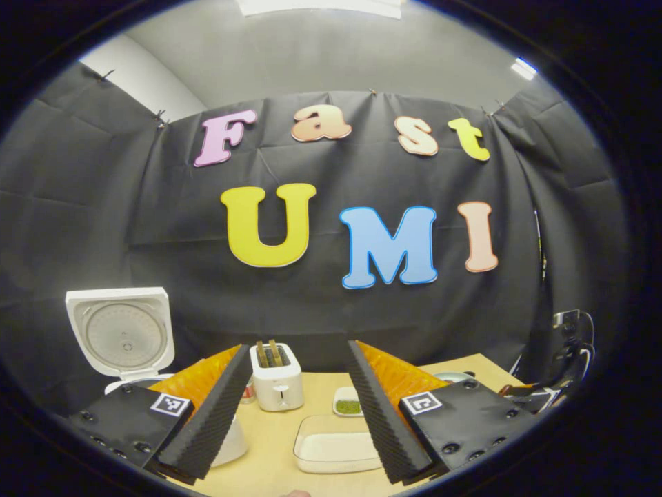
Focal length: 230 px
[request] What distance is point (148, 112) from the camera at?
[reply] 66.7 cm.
[request] What distance is point (253, 92) from the camera at?
[reply] 164.1 cm.
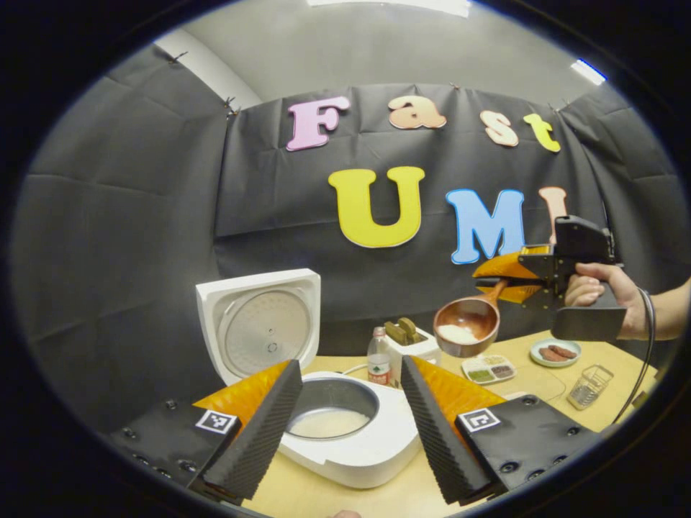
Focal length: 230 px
[request] What distance is point (173, 348) from the camera at?
[reply] 55.9 cm.
[request] What distance is point (288, 298) from the camera at?
[reply] 42.2 cm.
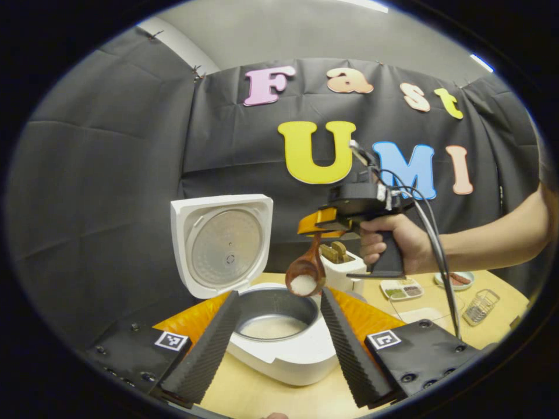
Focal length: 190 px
[request] What distance is point (399, 322) from the camera at?
[reply] 7.2 cm.
[request] What distance is point (283, 84) from the camera at?
[reply] 77.4 cm.
